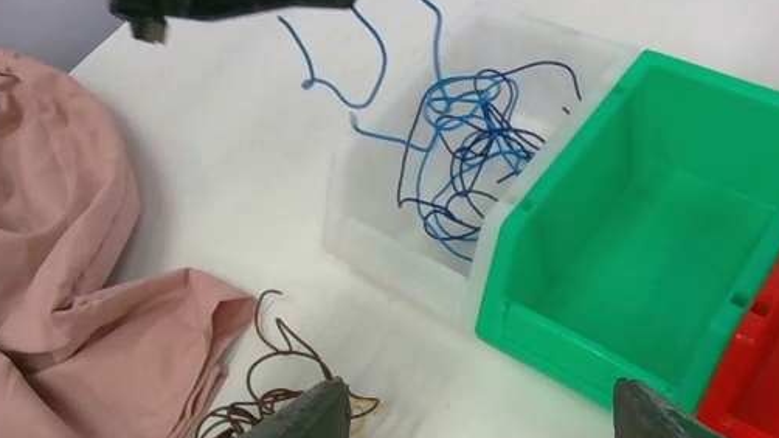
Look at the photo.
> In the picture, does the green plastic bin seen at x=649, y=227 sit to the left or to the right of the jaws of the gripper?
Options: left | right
right
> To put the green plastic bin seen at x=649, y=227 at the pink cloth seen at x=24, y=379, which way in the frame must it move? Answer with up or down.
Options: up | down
down
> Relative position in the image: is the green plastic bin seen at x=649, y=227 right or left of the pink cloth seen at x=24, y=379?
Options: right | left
right
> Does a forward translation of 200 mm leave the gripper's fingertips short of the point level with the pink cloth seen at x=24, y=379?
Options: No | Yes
No
